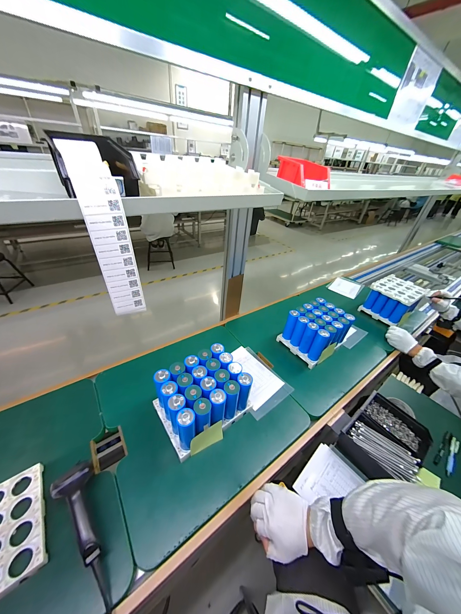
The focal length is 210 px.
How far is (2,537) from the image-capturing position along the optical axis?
383 mm

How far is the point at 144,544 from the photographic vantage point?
1.318 ft

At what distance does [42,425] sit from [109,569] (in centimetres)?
35.8

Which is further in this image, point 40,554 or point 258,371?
point 258,371

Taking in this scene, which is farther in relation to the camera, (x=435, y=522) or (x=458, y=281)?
(x=458, y=281)

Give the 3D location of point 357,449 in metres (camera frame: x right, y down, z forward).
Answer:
(0.333, 0.373, 0.553)

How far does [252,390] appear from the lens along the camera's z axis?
68.7 centimetres

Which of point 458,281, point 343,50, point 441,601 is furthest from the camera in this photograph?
point 458,281

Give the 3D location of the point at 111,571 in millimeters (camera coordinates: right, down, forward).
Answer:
(-212, 470, 376)

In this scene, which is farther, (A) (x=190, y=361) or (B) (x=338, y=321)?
(B) (x=338, y=321)

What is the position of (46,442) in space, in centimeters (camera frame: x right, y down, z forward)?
(-45.2, 33.4, 51.9)

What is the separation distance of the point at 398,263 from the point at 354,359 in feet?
6.357

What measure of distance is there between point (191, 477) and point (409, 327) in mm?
1235

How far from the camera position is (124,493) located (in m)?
0.456

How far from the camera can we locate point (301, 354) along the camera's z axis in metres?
0.802

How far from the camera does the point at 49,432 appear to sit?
536 millimetres

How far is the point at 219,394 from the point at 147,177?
466mm

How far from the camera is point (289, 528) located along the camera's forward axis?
404 millimetres

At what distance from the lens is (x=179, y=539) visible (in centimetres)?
41.4

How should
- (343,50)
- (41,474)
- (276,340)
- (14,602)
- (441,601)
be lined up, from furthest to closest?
(343,50) → (276,340) → (41,474) → (14,602) → (441,601)

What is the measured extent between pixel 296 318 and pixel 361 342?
1.310 ft

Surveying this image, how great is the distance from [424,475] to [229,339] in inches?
26.80

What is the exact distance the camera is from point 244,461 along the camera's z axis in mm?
528
